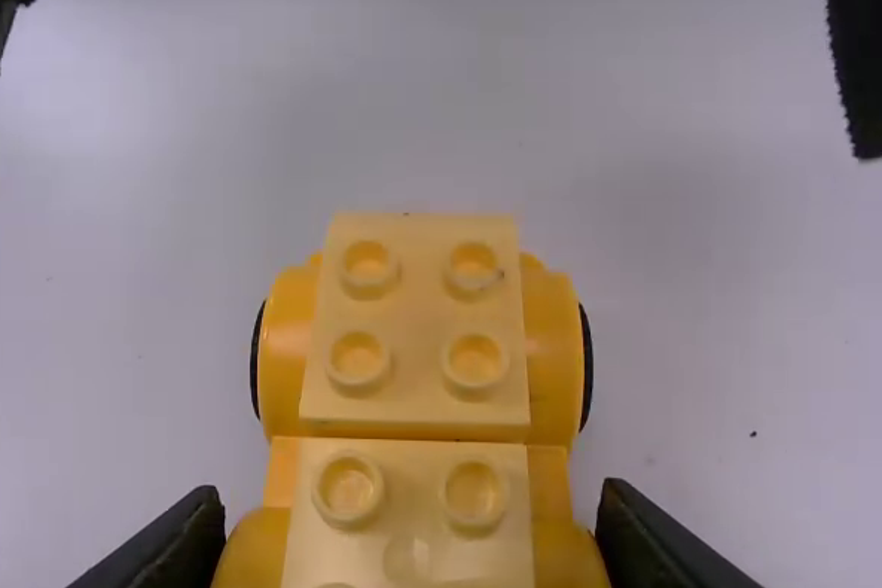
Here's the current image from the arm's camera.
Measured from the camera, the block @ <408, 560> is 7.1 cm away.
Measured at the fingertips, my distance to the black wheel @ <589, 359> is 4.1 cm.
